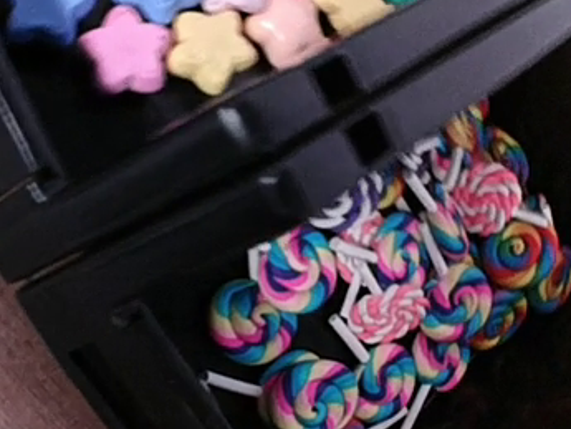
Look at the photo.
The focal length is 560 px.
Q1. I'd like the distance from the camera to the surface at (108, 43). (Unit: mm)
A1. 127 mm

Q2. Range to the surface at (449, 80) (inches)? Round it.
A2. 4 in

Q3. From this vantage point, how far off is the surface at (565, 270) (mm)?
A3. 190 mm

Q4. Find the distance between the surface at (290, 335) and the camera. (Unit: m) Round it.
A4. 0.15 m

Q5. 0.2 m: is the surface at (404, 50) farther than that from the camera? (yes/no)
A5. no

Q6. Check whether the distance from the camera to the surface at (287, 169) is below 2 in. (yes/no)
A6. no

